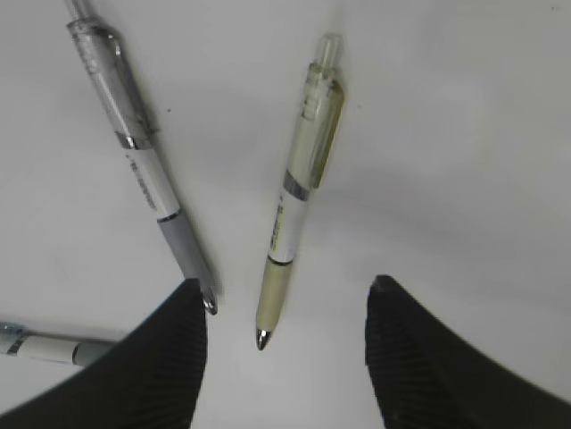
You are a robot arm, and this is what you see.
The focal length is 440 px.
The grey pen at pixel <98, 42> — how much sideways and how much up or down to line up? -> 6.9 centimetres left / 5.7 centimetres up.
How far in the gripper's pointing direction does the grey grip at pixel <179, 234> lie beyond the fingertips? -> 7.3 centimetres.
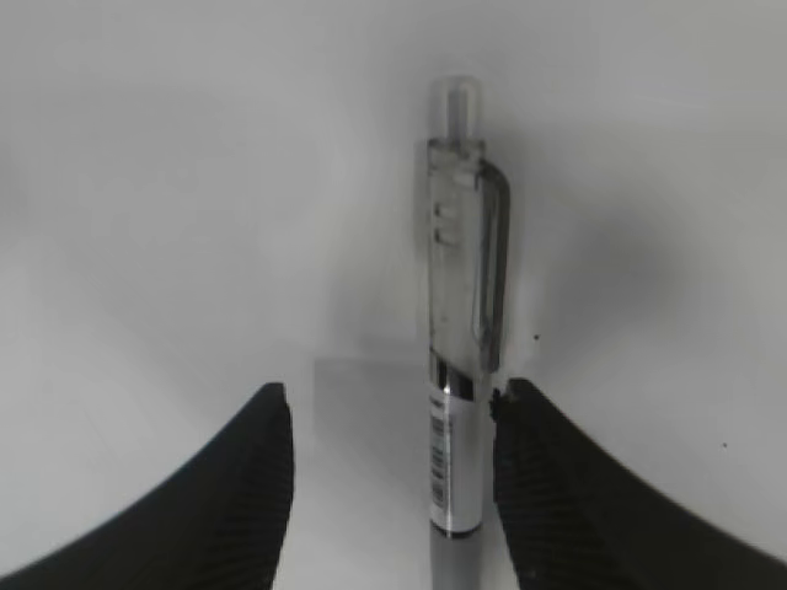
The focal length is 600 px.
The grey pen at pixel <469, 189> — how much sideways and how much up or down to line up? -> 1.5 centimetres right / 4.1 centimetres up.
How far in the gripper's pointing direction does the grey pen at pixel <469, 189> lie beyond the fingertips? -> 0.7 centimetres.
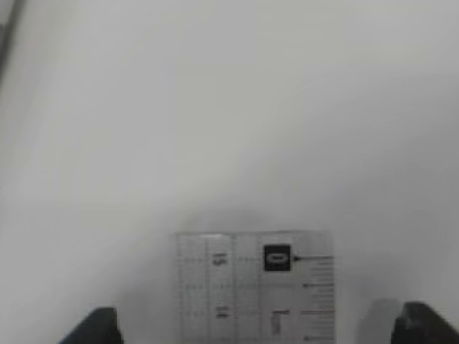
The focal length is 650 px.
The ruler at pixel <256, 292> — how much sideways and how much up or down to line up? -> 0.0 centimetres right / 0.4 centimetres up.
